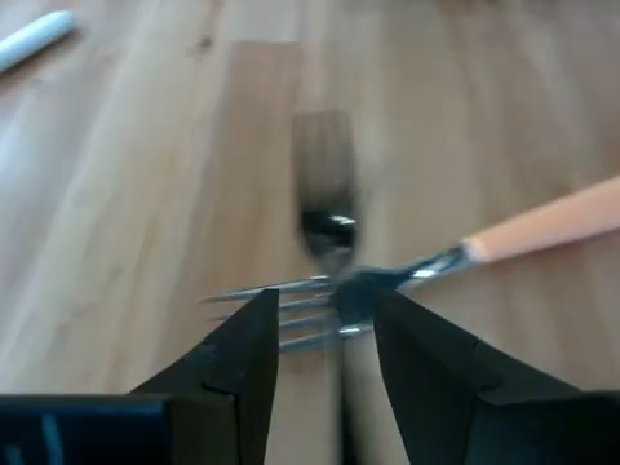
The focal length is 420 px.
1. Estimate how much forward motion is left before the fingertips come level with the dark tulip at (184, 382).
Not in view
